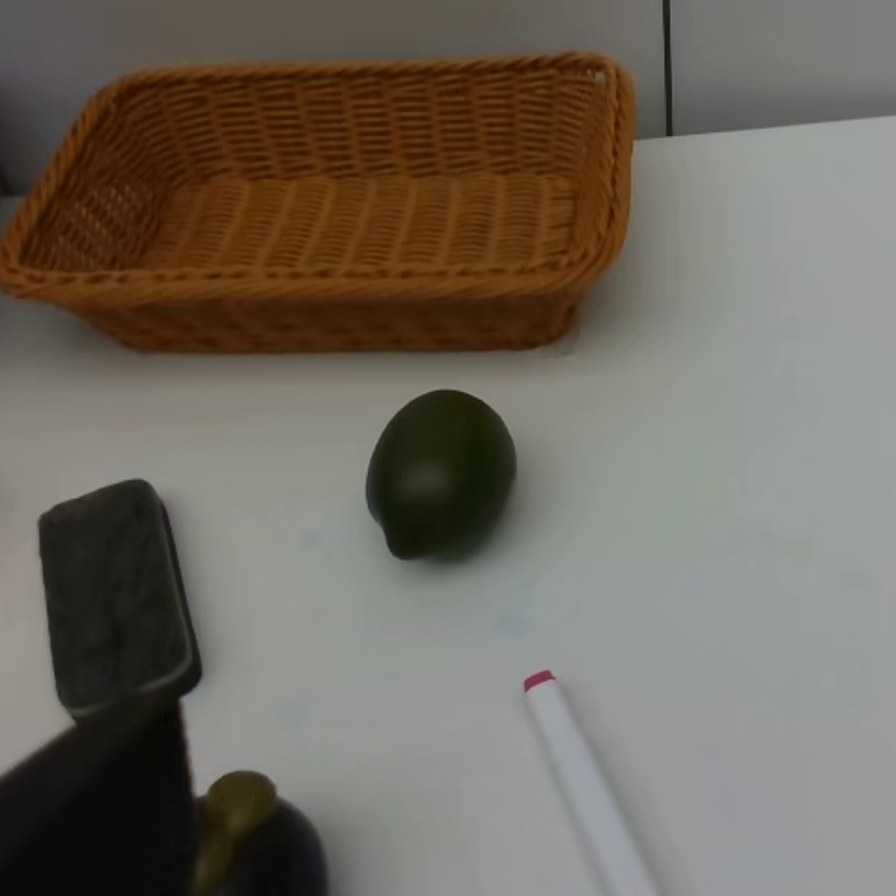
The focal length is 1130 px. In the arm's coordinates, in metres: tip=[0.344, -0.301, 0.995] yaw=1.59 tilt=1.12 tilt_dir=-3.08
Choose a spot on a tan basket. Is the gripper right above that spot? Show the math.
Tan basket: at (320, 310)
Going straight down, the gripper lands: below the image
Offset right in the image ≈ -0.129 m
Offset up in the image ≈ 0.343 m
Image right, in the arm's axes = (cos(yaw), sin(yaw)) = (cos(1.59), sin(1.59)) = (-0.019, 1.000)
Image up, in the arm's axes = (-sin(yaw), cos(yaw)) = (-1.000, -0.019)
Move = offset right × image right + offset up × image up = -0.129 × (-0.019, 1.000) + 0.343 × (-1.000, -0.019) = (-0.341, -0.136) m
Target = tip + move = (0.344, -0.301) + (-0.341, -0.136) = (0.003, -0.437) m
Distance to move = √((-0.341)² + (-0.136)²) = 0.367 m
Lined up (within 0.02 m)? 0.367 ≥ 0.02, so no
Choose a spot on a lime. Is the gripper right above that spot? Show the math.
Lime: at (441, 473)
Going straight down, the gripper lands: below the image
Offset right in the image ≈ -0.064 m
Offset up in the image ≈ 0.227 m
Image right, in the arm's axes = (cos(yaw), sin(yaw)) = (cos(1.59), sin(1.59)) = (-0.019, 1.000)
Image up, in the arm's axes = (-sin(yaw), cos(yaw)) = (-1.000, -0.019)
Move = offset right × image right + offset up × image up = -0.064 × (-0.019, 1.000) + 0.227 × (-1.000, -0.019) = (-0.226, -0.068) m
Target = tip + move = (0.344, -0.301) + (-0.226, -0.068) = (0.118, -0.369) m
Distance to move = √((-0.226)² + (-0.068)²) = 0.236 m
Lined up (within 0.02 m)? 0.236 ≥ 0.02, so no
